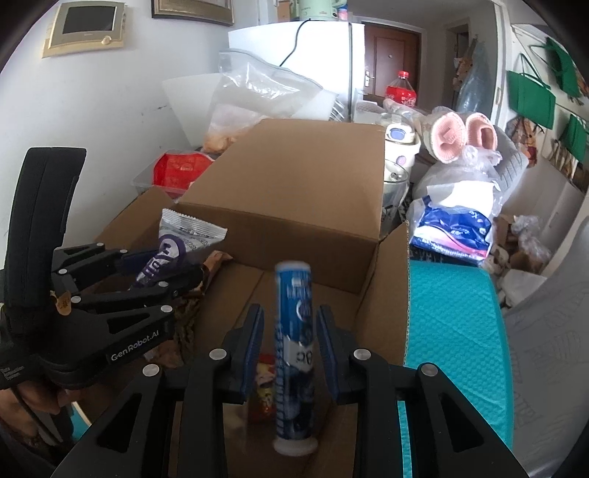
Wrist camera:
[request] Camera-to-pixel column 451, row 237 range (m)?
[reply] Estimated at 0.281 meters.
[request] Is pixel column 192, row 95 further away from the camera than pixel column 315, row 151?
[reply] yep
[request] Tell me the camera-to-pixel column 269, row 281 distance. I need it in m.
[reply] Pixel column 269, row 281 sits about 0.264 meters away.
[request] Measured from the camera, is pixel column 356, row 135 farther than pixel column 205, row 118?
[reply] nope
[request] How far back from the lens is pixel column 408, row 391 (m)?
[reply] About 0.061 meters.
